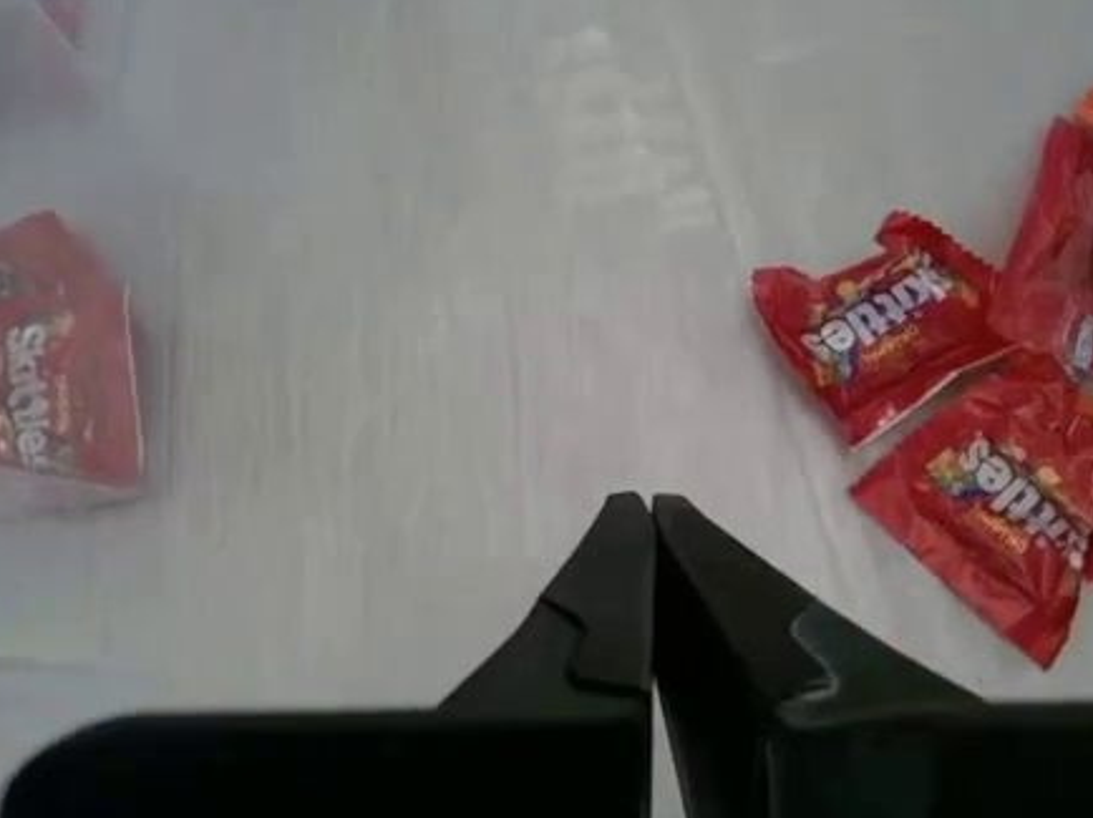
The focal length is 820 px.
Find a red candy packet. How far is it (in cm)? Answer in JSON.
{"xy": [877, 328], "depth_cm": 26.4}
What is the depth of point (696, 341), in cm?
29.4
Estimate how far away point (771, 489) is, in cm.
27.5
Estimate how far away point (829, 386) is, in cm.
27.1
